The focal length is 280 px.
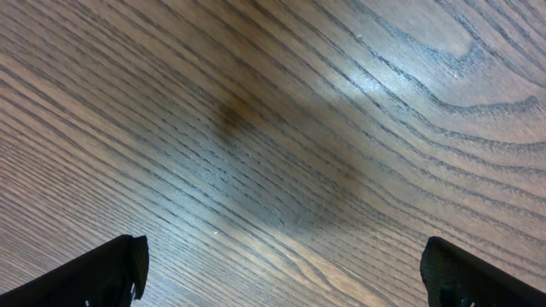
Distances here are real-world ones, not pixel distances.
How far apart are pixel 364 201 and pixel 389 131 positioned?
3.7 centimetres

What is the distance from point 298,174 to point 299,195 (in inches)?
0.46

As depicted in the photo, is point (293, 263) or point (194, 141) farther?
point (293, 263)

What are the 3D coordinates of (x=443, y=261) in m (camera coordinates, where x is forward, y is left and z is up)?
(0.082, -0.051, -0.032)

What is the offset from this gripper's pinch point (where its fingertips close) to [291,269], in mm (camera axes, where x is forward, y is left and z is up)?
(61, -11, -31)

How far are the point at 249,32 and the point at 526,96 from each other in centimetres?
12.0

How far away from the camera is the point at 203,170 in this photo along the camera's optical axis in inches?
5.42

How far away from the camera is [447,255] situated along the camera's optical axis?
0.263ft

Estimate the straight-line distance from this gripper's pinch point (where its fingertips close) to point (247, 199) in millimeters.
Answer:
50

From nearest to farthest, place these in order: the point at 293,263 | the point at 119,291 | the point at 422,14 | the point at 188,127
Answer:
the point at 119,291 → the point at 422,14 → the point at 188,127 → the point at 293,263

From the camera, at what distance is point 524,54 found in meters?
0.110

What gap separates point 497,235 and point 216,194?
14.6 centimetres

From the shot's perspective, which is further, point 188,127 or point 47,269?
point 47,269

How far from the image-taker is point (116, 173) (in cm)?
14.2

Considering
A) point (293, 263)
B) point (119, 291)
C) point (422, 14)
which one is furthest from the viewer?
point (293, 263)

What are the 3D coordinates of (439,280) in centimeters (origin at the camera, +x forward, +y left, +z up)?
(8.4, -5.1, -3.9)

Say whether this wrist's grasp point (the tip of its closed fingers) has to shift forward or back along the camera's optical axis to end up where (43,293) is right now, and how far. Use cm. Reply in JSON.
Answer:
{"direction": "back", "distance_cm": 3.7}

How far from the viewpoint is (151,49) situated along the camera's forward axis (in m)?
0.119

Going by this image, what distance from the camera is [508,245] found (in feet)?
0.466

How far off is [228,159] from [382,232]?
88 mm

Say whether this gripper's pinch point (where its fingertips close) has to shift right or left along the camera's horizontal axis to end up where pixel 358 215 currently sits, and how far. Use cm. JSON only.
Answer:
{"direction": "right", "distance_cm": 4.4}

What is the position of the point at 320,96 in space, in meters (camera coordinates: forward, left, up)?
(0.121, -0.020, 0.025)

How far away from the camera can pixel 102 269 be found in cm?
7.5

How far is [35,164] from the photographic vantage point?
14.3cm

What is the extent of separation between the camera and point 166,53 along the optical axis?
11.9 centimetres

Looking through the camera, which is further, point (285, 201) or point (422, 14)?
point (285, 201)

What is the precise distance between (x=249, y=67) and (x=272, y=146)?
0.037m
